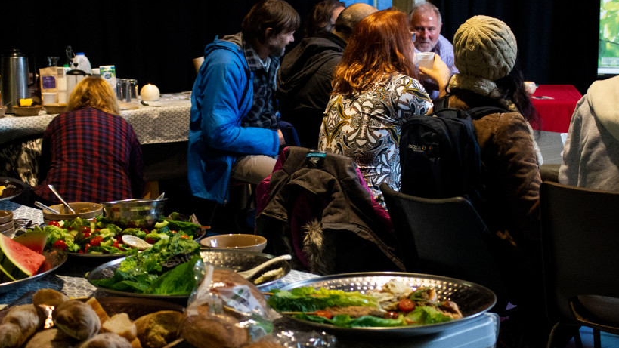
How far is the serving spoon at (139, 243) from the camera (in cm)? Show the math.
Opposite edges: (122, 235), (149, 247)
Physical size parallel to the image plane ~ 6.7 cm
Size in the image = sqrt((149 - 122)**2 + (247 - 235)**2) = 30 px
Focal length ~ 710 px
Distance from the camera = focal length * physical size / size in the image = 710 * 6.7 / 30 = 158.6 cm
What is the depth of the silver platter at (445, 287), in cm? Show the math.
Opposite edges: (280, 311), (489, 310)
Physical size parallel to the image plane ~ 35.5 cm
Size in the image = sqrt((489 - 280)**2 + (311 - 310)**2) = 209 px
Distance from the camera = focal length * physical size / size in the image = 710 * 35.5 / 209 = 120.6 cm
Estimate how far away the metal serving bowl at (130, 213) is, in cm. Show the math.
Opposite edges: (104, 213), (163, 213)
Physical size parallel to the image plane ~ 14.4 cm
Size in the image = 163 - 104 = 59 px
Distance from the camera = focal length * physical size / size in the image = 710 * 14.4 / 59 = 173.3 cm
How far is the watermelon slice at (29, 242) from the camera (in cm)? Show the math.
Opposite edges: (14, 237), (42, 252)
Physical size parallel to the image plane ~ 6.7 cm
Size in the image = sqrt((42 - 14)**2 + (252 - 237)**2) = 32 px
Distance from the camera = focal length * physical size / size in the image = 710 * 6.7 / 32 = 148.7 cm
